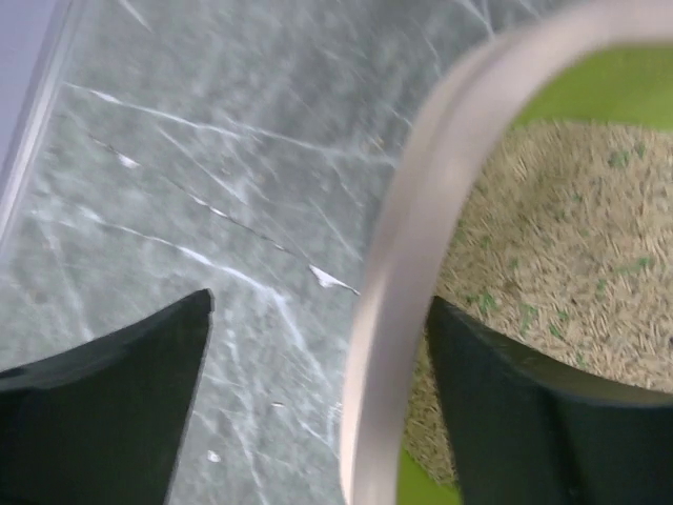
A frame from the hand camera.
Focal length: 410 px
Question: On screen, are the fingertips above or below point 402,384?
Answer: above

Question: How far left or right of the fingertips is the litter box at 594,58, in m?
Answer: 0.076 meters right

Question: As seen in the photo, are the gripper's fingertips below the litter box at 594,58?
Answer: yes

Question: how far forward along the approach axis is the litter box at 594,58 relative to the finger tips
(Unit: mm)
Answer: 32 millimeters

